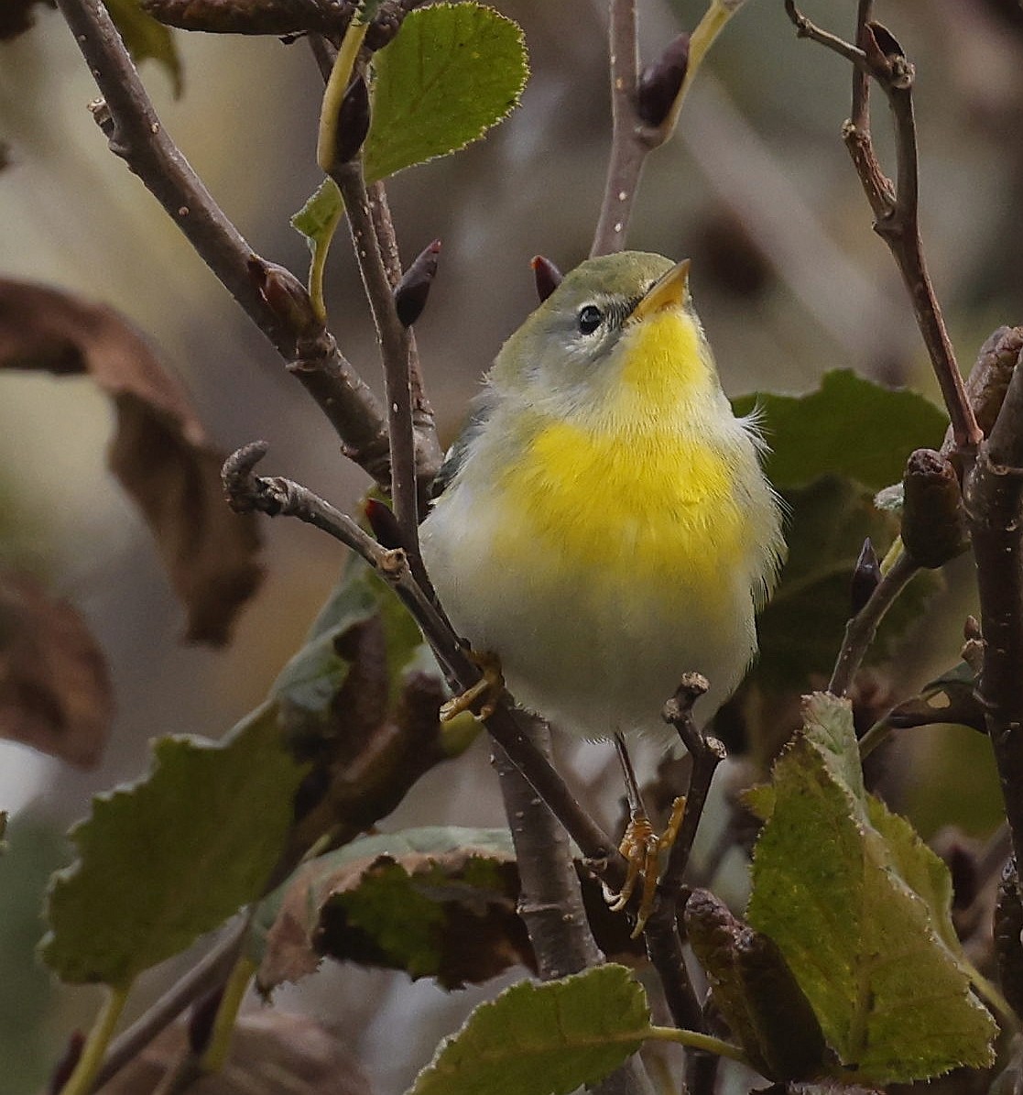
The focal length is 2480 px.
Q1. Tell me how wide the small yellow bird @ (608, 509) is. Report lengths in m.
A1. 0.052

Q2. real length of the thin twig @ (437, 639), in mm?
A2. 65

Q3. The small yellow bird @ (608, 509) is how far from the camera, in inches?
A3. 14.4

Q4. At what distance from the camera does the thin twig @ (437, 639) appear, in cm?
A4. 28.4

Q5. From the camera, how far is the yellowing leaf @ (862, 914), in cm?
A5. 27.5

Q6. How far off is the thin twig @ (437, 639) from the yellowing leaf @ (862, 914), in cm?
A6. 5.7

